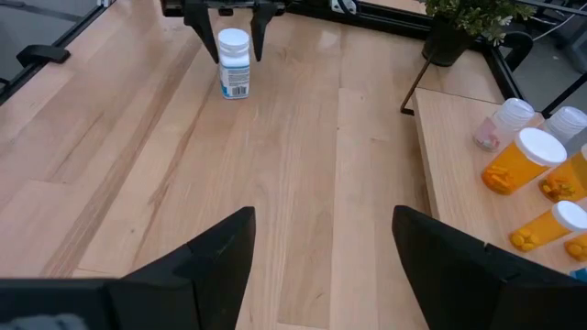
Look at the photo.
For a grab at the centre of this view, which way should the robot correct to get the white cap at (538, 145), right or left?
Right
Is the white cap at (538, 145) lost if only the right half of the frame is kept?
No
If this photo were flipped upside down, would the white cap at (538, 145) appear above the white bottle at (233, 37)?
Yes
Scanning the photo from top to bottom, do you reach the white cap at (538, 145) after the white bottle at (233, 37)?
Yes
